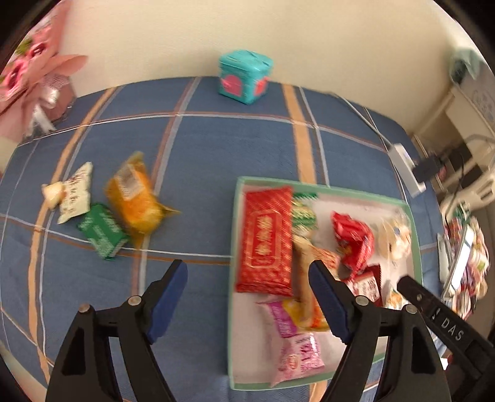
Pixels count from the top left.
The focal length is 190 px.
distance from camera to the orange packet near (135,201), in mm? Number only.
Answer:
173
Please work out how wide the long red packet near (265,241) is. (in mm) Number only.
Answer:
54
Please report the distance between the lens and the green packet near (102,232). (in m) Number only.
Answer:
0.170
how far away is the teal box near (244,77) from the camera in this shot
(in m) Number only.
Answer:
0.259
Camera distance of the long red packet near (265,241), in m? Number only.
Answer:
0.190
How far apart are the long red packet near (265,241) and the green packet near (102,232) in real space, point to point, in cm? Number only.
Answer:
18.4
